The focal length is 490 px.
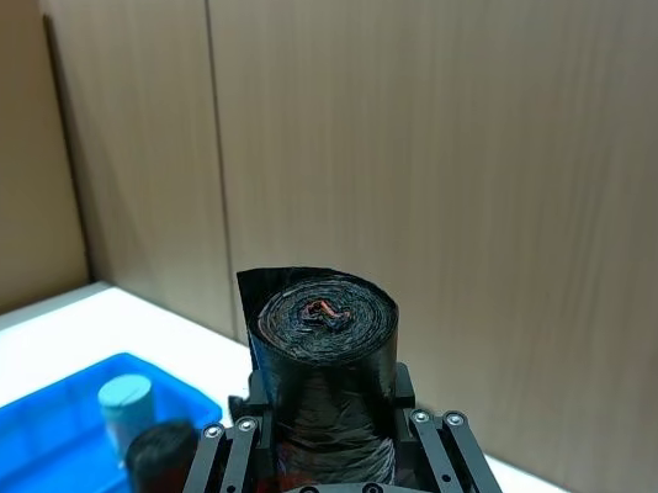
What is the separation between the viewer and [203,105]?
60.7cm

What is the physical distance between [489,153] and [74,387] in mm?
468

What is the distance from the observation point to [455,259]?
1.488ft

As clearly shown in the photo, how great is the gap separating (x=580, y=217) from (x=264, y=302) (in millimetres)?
319

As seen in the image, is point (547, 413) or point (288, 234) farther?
point (288, 234)

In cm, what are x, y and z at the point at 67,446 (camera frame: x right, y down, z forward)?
(-27.0, 20.7, 49.8)

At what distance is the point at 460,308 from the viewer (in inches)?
18.26

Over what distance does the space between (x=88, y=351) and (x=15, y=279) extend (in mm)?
248

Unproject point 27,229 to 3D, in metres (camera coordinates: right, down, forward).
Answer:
(-0.511, -0.028, 0.807)

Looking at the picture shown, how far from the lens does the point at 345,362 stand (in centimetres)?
12.4

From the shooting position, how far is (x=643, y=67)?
1.072 ft

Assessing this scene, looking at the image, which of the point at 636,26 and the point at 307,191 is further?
the point at 307,191

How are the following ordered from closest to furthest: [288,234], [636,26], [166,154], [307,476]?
[307,476] → [636,26] → [288,234] → [166,154]

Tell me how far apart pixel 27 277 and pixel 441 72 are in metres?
0.768

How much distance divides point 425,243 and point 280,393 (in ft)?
1.150

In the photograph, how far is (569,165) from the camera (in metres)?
0.372

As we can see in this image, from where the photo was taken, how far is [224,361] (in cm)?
65.2

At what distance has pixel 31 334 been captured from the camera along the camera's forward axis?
724mm

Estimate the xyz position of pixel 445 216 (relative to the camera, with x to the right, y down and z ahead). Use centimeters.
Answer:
(10.7, -2.8, 44.8)

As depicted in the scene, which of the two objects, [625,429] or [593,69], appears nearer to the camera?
[593,69]

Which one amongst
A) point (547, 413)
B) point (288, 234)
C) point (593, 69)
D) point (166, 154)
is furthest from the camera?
point (166, 154)

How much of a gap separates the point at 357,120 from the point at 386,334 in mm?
378

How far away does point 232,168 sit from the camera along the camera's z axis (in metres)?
0.608
